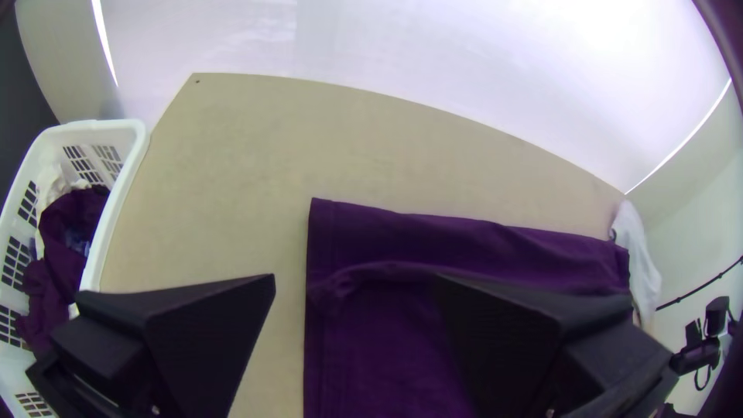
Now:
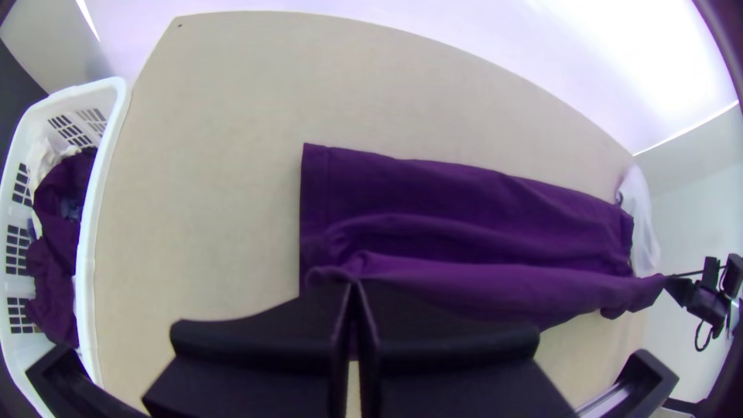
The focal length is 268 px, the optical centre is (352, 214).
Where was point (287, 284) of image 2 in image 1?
[294, 329]
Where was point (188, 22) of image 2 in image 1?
[205, 78]
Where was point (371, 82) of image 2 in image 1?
[371, 144]
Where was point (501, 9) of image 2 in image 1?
[488, 69]
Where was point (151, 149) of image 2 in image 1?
[166, 192]
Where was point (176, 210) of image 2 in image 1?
[187, 251]
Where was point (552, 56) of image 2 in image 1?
[538, 109]
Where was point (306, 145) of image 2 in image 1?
[313, 200]
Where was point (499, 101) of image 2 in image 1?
[490, 156]
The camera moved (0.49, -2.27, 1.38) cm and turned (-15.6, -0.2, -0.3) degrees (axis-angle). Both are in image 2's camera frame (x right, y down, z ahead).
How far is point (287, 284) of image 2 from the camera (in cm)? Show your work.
Same point in image 1: (294, 329)
Lens distortion: too large to triangulate
Depth ≈ 22.4 cm
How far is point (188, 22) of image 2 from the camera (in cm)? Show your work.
Same point in image 1: (205, 78)
Lens distortion: too large to triangulate
Depth ≈ 25.9 cm
